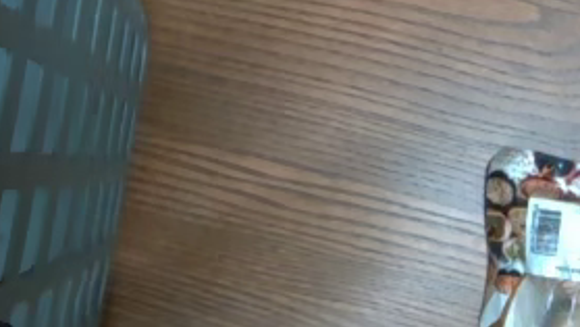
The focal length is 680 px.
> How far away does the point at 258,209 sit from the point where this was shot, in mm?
379
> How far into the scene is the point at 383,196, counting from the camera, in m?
0.373
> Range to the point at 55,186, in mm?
231
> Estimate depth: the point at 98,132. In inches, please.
11.1
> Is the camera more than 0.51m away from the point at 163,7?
No.
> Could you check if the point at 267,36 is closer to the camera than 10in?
No.
